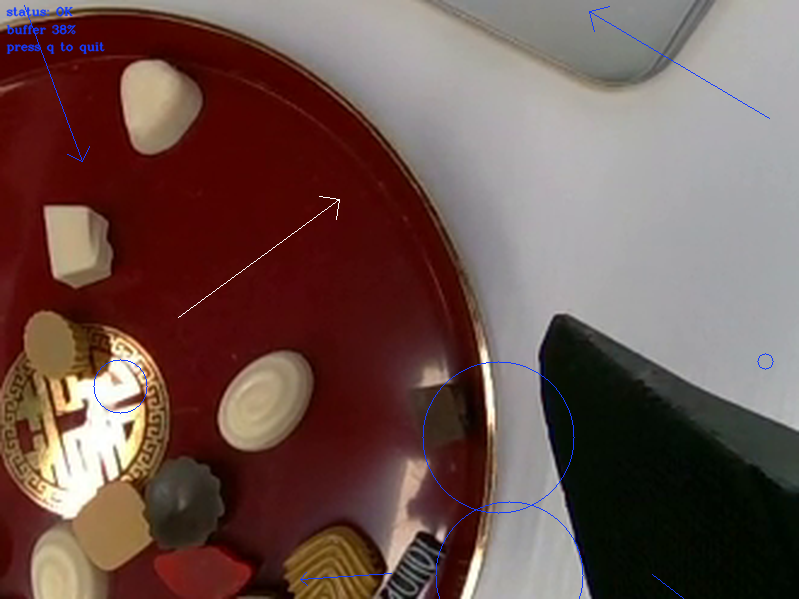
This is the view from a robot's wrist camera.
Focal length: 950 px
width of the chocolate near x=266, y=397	26 mm
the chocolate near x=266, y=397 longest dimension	38 mm
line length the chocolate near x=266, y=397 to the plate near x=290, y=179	79 mm
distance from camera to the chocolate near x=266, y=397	322 mm
